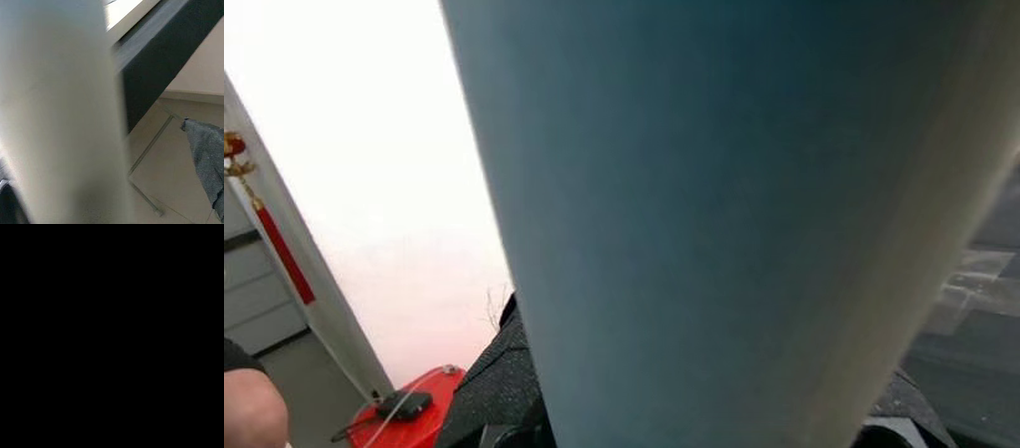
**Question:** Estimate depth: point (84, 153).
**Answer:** 0.068 m

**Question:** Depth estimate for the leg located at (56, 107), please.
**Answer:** 0.063 m

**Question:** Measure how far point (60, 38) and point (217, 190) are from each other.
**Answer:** 0.080 m

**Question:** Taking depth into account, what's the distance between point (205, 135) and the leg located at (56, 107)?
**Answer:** 0.065 m

